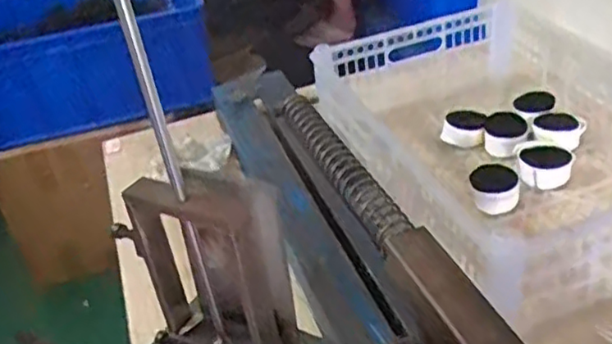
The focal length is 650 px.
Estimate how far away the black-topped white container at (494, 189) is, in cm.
65.5
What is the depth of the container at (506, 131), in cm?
72.3
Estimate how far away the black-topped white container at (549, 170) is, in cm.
67.5
